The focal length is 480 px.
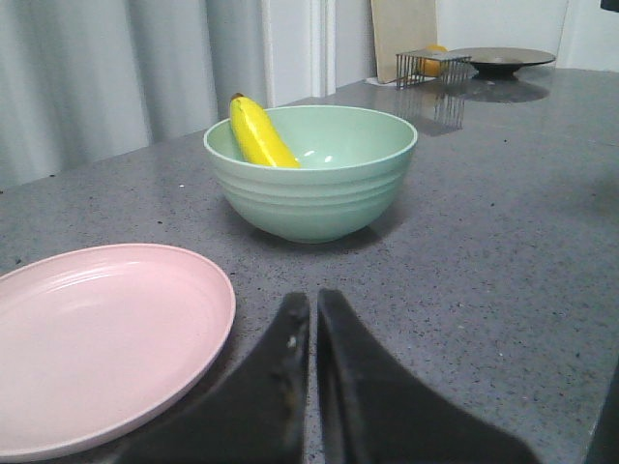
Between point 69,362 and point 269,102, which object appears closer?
point 69,362

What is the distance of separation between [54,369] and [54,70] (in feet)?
1.499

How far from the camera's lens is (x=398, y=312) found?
0.355 m

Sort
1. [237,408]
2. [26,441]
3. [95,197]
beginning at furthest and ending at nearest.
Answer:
[95,197] > [26,441] > [237,408]

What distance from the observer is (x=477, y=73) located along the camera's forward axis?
1155 millimetres

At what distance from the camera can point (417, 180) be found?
23.31 inches

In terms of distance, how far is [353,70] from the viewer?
1057mm

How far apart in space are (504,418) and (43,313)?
314 mm

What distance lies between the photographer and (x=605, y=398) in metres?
0.283

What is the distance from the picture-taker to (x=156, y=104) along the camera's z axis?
74.2cm

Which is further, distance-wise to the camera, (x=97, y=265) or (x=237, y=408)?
(x=97, y=265)

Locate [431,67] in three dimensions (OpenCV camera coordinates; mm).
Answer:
(273, -327, 1076)

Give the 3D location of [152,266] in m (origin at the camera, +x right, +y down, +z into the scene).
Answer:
(-0.127, 0.043, 0.386)

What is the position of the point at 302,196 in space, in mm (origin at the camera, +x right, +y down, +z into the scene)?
(-6, -12, 368)

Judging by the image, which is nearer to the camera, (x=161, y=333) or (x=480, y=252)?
(x=161, y=333)

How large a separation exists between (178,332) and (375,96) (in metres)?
0.756

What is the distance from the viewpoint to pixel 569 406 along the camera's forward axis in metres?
0.279

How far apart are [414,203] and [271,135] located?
0.593 feet

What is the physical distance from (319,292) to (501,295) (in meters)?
0.142

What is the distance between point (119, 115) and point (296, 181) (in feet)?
1.443

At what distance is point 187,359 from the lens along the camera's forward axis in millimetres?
304

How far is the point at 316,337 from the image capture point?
0.103 m

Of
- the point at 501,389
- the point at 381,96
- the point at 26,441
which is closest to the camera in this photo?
the point at 26,441
